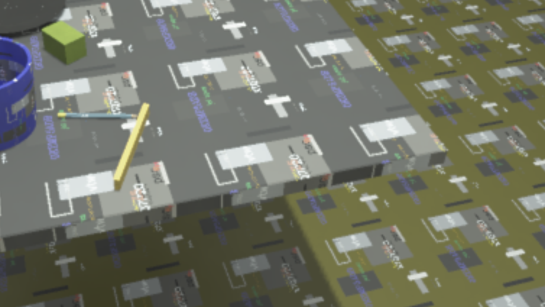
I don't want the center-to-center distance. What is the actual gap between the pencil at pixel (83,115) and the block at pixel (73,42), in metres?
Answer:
around 0.134 m
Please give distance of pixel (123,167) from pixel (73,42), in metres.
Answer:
around 0.305 m
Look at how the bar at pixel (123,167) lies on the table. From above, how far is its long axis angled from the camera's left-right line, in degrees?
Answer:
around 84°
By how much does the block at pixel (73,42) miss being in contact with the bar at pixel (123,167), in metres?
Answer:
around 0.189 m
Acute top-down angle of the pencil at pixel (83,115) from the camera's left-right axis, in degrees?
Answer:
around 3°
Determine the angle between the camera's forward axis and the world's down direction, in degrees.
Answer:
around 48°
